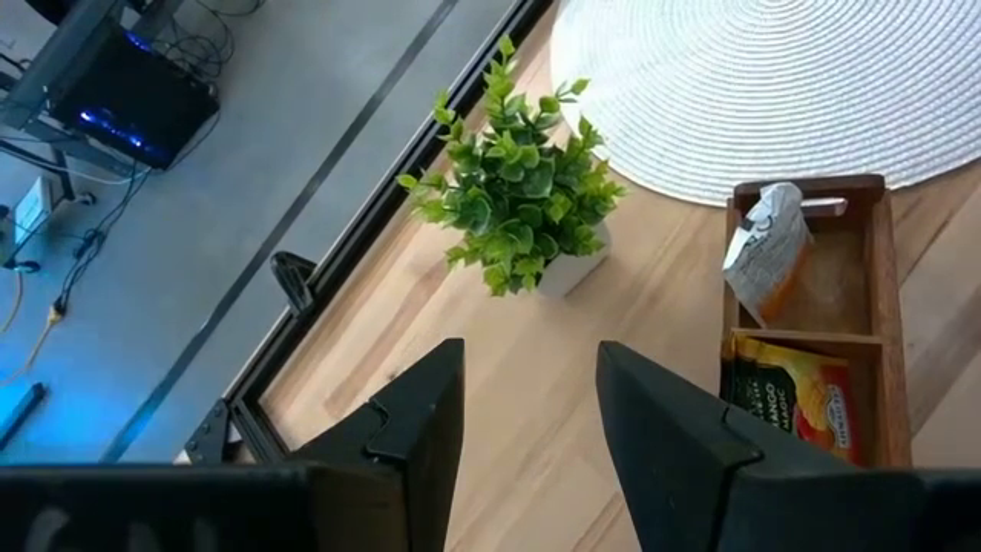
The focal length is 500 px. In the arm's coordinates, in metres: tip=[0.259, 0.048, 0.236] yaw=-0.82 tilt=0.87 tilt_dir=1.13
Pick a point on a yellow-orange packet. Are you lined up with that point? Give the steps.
Yellow-orange packet: at (797, 402)
Where the gripper would land, going straight down: (665, 460)
Gap right in the picture ≈ 0.074 m
Gap up in the picture ≈ 0.020 m
Picture right, in the arm's axes = (cos(yaw), sin(yaw)) = (cos(-0.82), sin(-0.82)) = (0.682, -0.731)
Picture up, in the arm's axes = (-sin(yaw), cos(yaw)) = (0.731, 0.682)
Move = gap right · picture right + gap up · picture up = 0.074 · (0.682, -0.731) + 0.020 · (0.731, 0.682) = (0.065, -0.040) m
Goal = tip + move = (0.259, 0.048) + (0.065, -0.040) = (0.324, 0.008) m
Length of the move = √(0.065² + (-0.040)²) = 0.076 m
Lined up (within 0.02 m)? 0.076 ≥ 0.02, so no
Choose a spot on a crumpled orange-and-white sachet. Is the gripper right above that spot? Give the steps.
Crumpled orange-and-white sachet: at (767, 252)
Where the gripper would land, going straight down: (665, 460)
Gap right in the picture ≈ 0.074 m
Gap up in the picture ≈ 0.095 m
Picture right, in the arm's axes = (cos(yaw), sin(yaw)) = (cos(-0.82), sin(-0.82)) = (0.682, -0.731)
Picture up, in the arm's axes = (-sin(yaw), cos(yaw)) = (0.731, 0.682)
Move = gap right · picture right + gap up · picture up = 0.074 · (0.682, -0.731) + 0.095 · (0.731, 0.682) = (0.120, 0.011) m
Goal = tip + move = (0.259, 0.048) + (0.120, 0.011) = (0.379, 0.059) m
Length of the move = √(0.120² + 0.011²) = 0.121 m
Lined up (within 0.02 m)? 0.121 ≥ 0.02, so no
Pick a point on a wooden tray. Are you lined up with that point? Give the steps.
Wooden tray: at (880, 307)
Where the gripper would land, going straight down: (665, 460)
Gap right in the picture ≈ 0.122 m
Gap up in the picture ≈ 0.066 m
Picture right, in the arm's axes = (cos(yaw), sin(yaw)) = (cos(-0.82), sin(-0.82)) = (0.682, -0.731)
Picture up, in the arm's axes = (-sin(yaw), cos(yaw)) = (0.731, 0.682)
Move = gap right · picture right + gap up · picture up = 0.122 · (0.682, -0.731) + 0.066 · (0.731, 0.682) = (0.131, -0.044) m
Goal = tip + move = (0.259, 0.048) + (0.131, -0.044) = (0.390, 0.004) m
Length of the move = √(0.131² + (-0.044)²) = 0.138 m
Lined up (within 0.02 m)? 0.138 ≥ 0.02, so no
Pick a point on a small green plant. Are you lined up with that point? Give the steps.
Small green plant: at (521, 193)
Where the gripper would land, going straight down: (665, 460)
Gap right in the picture ≈ -0.040 m
Gap up in the picture ≈ 0.124 m
Picture right, in the arm's axes = (cos(yaw), sin(yaw)) = (cos(-0.82), sin(-0.82)) = (0.682, -0.731)
Picture up, in the arm's axes = (-sin(yaw), cos(yaw)) = (0.731, 0.682)
Move = gap right · picture right + gap up · picture up = -0.040 · (0.682, -0.731) + 0.124 · (0.731, 0.682) = (0.063, 0.114) m
Goal = tip + move = (0.259, 0.048) + (0.063, 0.114) = (0.322, 0.162) m
Length of the move = √(0.063² + 0.114²) = 0.130 m
Lined up (within 0.02 m)? 0.130 ≥ 0.02, so no
